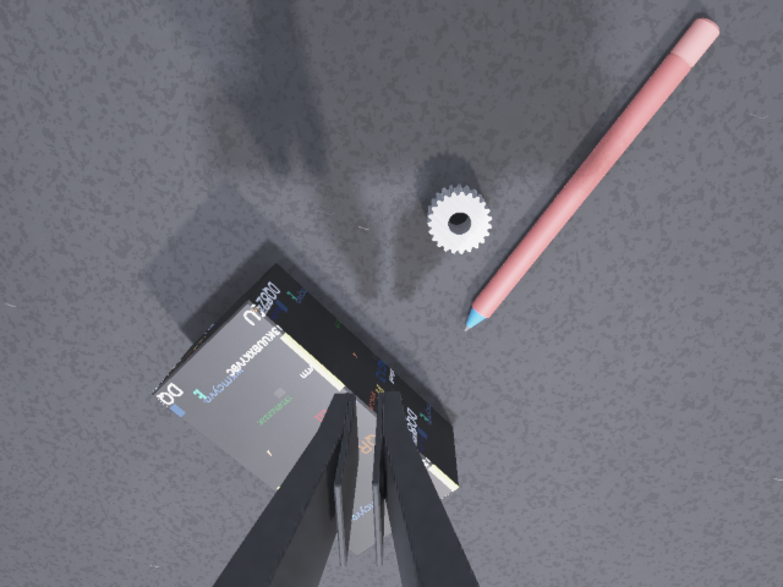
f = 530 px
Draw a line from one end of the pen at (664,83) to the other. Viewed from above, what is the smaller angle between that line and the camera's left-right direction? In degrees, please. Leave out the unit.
57
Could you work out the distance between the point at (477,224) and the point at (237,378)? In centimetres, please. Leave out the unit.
10.0
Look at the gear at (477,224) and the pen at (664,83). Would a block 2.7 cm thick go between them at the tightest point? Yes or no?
no
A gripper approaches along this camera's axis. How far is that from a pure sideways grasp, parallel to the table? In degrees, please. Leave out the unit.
67
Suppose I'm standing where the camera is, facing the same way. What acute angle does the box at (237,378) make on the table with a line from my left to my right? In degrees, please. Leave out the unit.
46
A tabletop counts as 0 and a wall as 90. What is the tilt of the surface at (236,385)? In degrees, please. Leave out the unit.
0
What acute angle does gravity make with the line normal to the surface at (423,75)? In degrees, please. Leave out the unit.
0
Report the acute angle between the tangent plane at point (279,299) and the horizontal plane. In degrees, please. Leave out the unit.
90
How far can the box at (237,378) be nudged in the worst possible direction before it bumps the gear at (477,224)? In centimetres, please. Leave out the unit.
5.3
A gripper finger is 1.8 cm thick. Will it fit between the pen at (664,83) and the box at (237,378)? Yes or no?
yes
